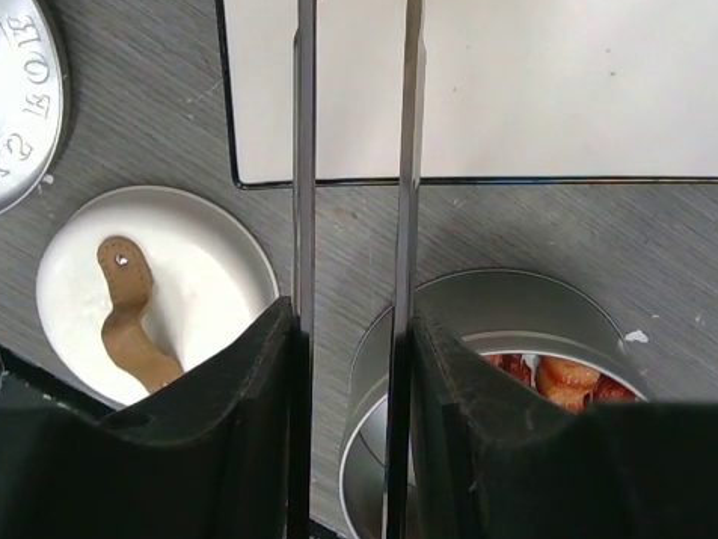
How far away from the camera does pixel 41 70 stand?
24.1 cm

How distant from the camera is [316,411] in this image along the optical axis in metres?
0.305

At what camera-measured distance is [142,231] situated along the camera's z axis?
0.243 meters

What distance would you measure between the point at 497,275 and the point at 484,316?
3.6 cm

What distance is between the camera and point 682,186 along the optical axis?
0.241 m

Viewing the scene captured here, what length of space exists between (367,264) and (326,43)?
98mm

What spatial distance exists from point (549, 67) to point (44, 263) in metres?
0.223

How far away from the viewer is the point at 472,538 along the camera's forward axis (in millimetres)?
62

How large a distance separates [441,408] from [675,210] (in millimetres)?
209

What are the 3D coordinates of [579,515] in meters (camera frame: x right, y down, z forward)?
(0.014, 0.015, 0.037)

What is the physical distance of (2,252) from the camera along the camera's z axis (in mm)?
281

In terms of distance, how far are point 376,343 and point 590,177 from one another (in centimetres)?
11.4

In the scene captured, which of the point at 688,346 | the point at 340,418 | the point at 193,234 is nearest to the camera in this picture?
the point at 193,234

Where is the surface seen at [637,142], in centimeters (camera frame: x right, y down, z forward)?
(10.5, -4.8, 21.9)

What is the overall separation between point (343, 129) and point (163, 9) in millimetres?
86

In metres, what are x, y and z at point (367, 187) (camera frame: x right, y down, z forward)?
(0.004, -0.035, 0.252)

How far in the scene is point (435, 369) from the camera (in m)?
0.097

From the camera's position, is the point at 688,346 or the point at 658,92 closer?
the point at 658,92

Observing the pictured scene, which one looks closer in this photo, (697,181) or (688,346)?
(697,181)

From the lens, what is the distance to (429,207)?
0.254 meters

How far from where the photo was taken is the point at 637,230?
250mm

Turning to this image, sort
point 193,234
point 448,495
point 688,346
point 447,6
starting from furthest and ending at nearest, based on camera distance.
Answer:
point 688,346 > point 193,234 > point 447,6 > point 448,495

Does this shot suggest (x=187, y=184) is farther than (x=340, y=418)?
No
